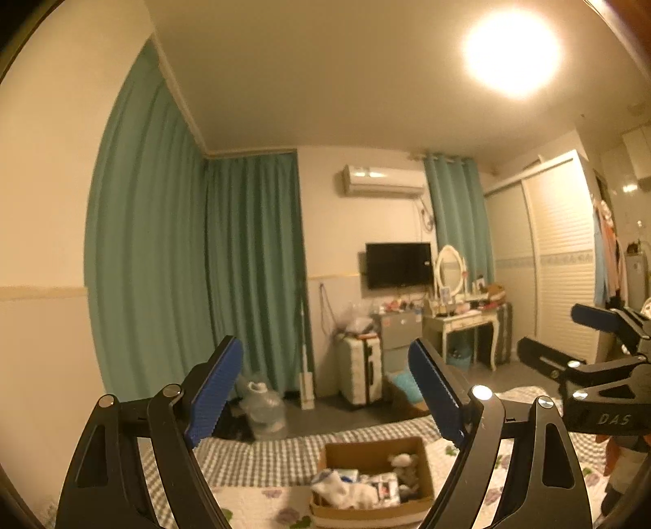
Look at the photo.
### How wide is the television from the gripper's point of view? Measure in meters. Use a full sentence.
Width-wise, the television comes in at 0.4 meters.

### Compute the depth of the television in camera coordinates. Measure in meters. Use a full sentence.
Seen from the camera, the television lies at a depth of 2.3 meters.

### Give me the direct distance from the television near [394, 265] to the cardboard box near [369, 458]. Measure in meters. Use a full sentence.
The 3D distance between the television near [394, 265] and the cardboard box near [369, 458] comes to 2.0 meters.

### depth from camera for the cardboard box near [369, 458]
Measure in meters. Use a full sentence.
The image puts the cardboard box near [369, 458] at a depth of 0.4 meters.

